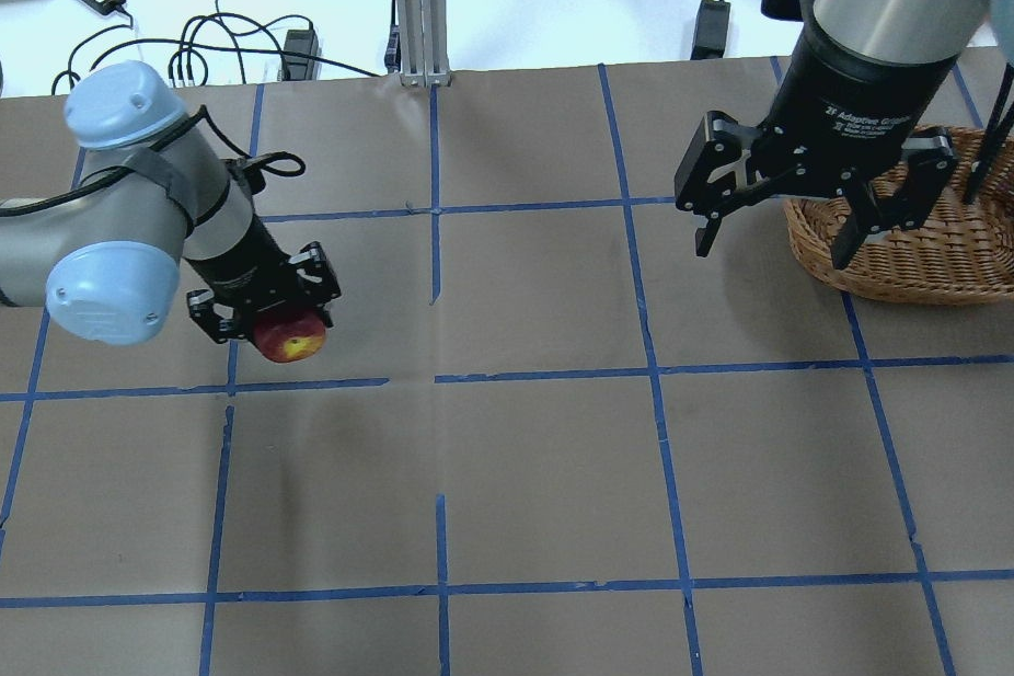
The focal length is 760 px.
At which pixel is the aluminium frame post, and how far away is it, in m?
(424, 22), 0.971 m
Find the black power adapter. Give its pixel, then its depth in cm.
(712, 27), 115.5 cm
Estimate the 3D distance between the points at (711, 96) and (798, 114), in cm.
69.6
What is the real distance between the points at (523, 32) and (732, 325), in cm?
62.1
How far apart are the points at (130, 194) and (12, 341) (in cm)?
53.7
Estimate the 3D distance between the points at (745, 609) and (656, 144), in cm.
59.3
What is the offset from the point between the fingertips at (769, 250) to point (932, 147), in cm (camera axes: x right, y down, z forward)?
5.1, -4.2, -9.5
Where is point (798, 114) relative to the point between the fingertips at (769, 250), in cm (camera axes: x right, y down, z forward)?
-3.7, -5.2, -11.8
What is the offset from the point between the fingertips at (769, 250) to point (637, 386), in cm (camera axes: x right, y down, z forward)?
0.2, 9.2, 33.2
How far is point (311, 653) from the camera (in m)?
0.768
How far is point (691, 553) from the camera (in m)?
0.789
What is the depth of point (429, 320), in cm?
91.3
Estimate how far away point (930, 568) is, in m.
0.770
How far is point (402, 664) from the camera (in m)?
0.758
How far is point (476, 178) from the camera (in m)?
0.998
